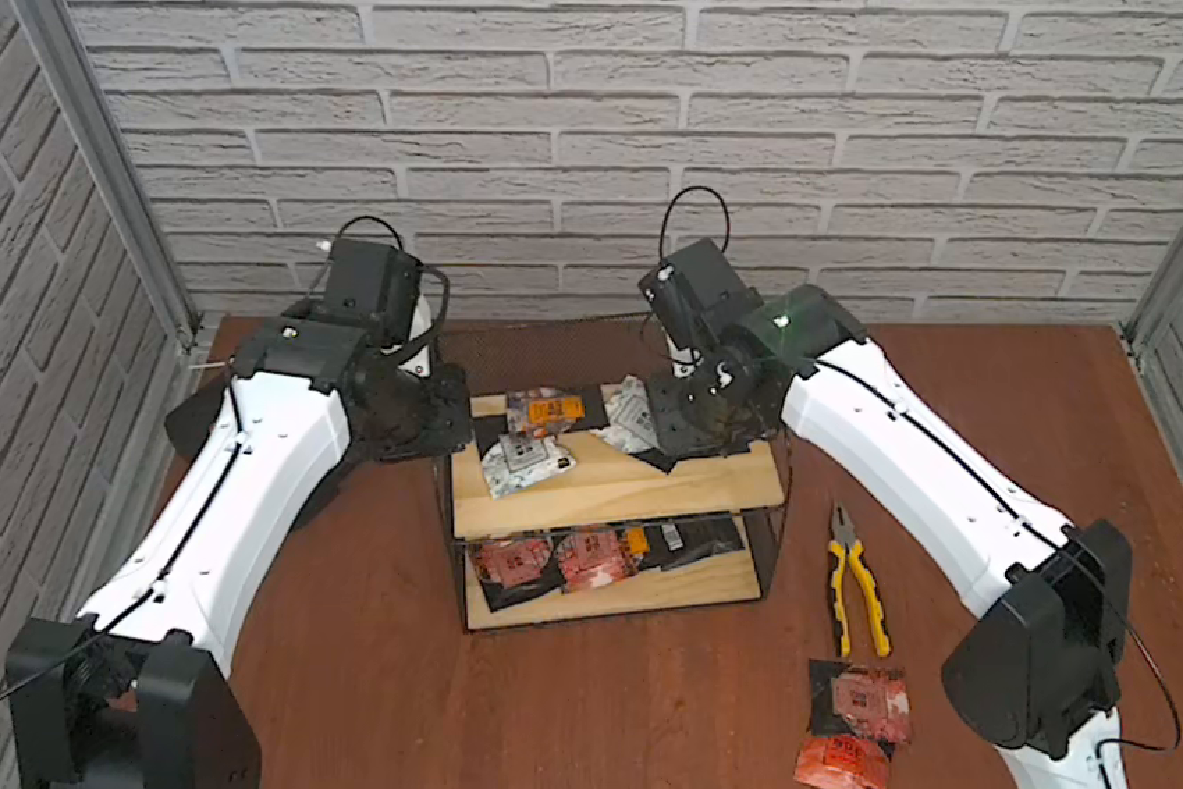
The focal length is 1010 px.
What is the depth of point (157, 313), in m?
1.211
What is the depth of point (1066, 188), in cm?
111.5
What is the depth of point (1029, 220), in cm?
115.0
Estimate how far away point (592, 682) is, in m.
0.946
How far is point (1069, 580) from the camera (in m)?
0.598
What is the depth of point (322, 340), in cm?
60.6
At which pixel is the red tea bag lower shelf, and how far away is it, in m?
(503, 561), 0.994 m
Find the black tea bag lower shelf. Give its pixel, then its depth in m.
(671, 542), 1.010 m
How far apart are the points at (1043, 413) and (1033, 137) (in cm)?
30.6
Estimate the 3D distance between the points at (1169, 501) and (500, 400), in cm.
72.1
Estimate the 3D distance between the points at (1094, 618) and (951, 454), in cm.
13.2
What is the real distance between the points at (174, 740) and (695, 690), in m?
0.568
